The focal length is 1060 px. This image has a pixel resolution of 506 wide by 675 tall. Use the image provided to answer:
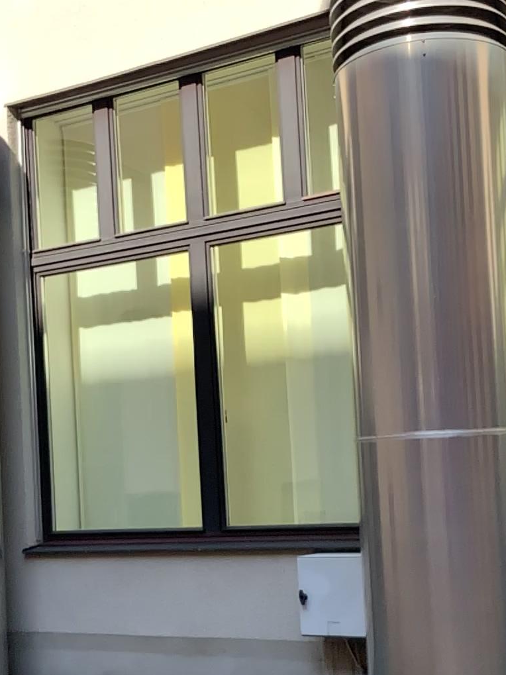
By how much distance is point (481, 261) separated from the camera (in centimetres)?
451

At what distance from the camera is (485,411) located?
4.46 metres

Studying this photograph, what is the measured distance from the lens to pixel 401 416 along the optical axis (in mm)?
4368

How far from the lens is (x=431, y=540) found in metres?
4.29

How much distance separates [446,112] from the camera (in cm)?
454

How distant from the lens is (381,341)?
4.42 metres

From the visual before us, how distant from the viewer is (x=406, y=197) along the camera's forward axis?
4.47m

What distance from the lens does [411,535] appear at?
170 inches
